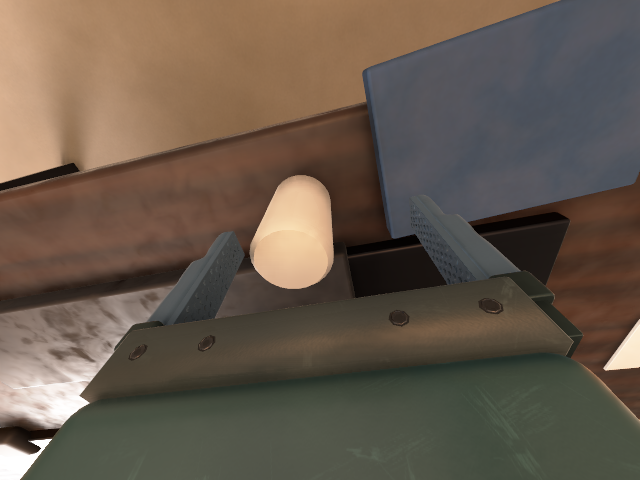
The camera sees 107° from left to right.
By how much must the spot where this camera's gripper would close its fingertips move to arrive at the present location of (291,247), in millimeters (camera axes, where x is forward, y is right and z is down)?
(-4, -18, 12)

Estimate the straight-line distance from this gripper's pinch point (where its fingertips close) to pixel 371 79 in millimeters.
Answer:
107

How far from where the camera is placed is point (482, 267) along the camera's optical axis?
8.1cm

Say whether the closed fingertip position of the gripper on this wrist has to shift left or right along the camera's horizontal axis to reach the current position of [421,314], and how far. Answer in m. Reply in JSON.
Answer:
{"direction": "right", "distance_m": 0.024}

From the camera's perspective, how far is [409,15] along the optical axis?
70.8 centimetres

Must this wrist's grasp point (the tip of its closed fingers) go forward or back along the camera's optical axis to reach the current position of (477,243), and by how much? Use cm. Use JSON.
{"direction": "back", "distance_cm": 6.0}

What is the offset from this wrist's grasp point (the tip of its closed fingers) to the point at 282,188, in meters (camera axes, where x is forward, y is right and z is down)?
(0.048, -0.032, -0.036)

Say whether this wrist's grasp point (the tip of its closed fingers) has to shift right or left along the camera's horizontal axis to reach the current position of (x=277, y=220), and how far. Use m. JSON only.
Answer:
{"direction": "left", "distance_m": 0.027}

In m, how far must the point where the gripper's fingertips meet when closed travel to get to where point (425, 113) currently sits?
0.114

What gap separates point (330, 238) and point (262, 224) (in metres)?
0.045

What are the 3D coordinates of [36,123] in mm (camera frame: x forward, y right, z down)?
(878, -1046, -430)

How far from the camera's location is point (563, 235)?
0.228 metres

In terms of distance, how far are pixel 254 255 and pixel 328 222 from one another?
0.057m

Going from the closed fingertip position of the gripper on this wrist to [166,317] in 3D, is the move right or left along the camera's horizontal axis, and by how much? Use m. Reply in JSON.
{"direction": "left", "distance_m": 0.062}

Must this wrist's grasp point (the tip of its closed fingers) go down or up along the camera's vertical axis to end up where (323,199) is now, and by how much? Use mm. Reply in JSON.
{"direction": "up", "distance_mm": 26}

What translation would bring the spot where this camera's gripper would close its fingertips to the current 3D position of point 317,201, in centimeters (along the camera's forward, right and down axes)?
(2.9, -0.2, -2.2)

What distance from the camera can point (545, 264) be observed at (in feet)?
0.808

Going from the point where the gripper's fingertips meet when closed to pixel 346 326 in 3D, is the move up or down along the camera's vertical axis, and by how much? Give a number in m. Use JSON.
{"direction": "down", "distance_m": 0.029}

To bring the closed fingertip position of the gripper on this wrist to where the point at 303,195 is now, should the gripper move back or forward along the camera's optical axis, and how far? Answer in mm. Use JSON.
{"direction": "forward", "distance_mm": 27}

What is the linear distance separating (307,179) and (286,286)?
99mm
